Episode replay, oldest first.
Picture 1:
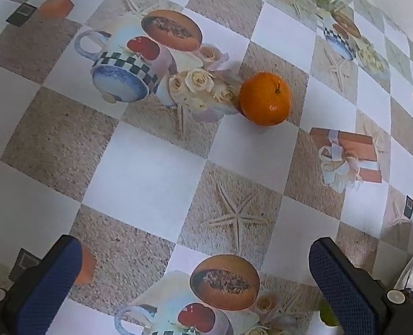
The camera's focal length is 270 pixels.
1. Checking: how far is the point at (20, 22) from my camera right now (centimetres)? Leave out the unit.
16.5
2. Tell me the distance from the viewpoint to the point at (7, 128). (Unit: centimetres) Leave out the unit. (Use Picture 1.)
15.2
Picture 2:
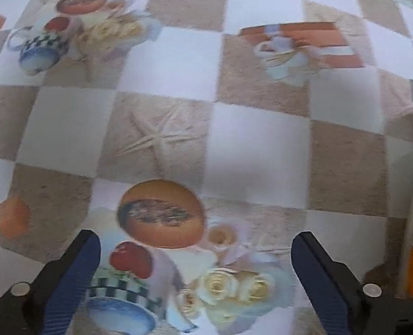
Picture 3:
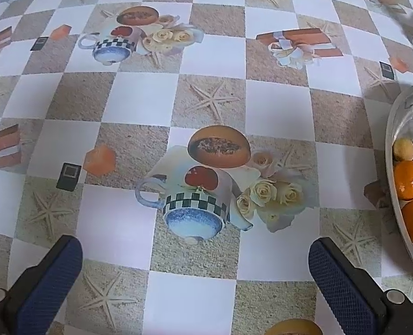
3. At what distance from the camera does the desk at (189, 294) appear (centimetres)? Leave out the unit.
19.2
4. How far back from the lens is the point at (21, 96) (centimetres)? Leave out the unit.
25.4
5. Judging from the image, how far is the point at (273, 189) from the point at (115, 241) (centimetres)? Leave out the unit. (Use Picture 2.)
10.0
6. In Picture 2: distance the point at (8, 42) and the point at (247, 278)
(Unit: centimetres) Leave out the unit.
27.7
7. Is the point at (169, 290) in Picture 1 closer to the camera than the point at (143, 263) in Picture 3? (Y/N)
Y
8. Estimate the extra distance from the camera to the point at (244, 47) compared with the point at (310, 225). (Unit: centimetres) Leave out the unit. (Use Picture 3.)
6.5
